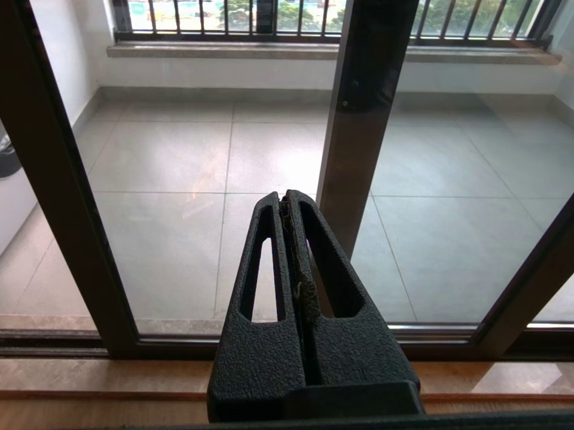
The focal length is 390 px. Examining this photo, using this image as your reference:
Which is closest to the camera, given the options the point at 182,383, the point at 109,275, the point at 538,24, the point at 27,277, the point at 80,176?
the point at 538,24

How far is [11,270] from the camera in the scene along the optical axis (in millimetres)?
1160

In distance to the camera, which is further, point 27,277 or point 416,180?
point 27,277

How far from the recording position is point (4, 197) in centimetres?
114.5

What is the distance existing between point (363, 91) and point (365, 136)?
7.9 centimetres

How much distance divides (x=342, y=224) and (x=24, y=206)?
1153mm

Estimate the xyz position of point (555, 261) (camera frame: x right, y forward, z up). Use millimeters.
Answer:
(519, 786, -90)

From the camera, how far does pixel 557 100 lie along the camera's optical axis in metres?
0.569

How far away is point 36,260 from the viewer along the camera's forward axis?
1.199m

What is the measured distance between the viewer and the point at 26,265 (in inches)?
46.46

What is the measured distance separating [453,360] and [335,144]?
74.2 cm

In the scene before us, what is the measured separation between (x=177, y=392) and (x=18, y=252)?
77.5 centimetres

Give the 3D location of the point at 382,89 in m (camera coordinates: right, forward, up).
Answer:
(0.134, 0.558, 0.178)

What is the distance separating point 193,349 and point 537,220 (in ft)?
2.654

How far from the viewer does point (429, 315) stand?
36.96 inches

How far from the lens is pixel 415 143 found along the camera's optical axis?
0.605 metres

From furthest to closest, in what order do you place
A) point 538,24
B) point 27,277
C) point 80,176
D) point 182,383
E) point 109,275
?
1. point 27,277
2. point 182,383
3. point 109,275
4. point 80,176
5. point 538,24

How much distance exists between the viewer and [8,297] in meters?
1.095

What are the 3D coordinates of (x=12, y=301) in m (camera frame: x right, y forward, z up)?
(-0.838, 1.087, -0.266)

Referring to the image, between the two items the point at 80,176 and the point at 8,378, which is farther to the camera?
the point at 8,378

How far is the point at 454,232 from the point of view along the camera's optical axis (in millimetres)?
748

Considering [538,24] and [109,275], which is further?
[109,275]

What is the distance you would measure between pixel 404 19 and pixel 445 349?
82.3 centimetres
